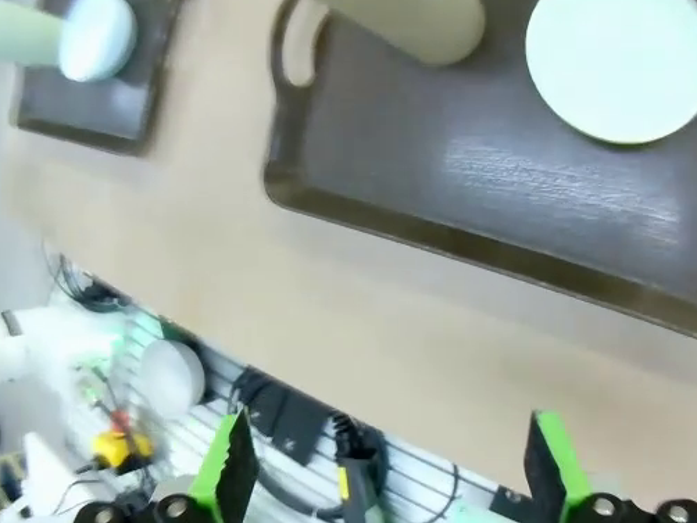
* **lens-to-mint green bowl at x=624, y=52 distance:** 25 centimetres.
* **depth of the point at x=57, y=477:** 90 centimetres.
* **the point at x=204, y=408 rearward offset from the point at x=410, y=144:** 34 centimetres.
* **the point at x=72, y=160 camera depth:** 61 centimetres.
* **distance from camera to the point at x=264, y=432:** 64 centimetres.
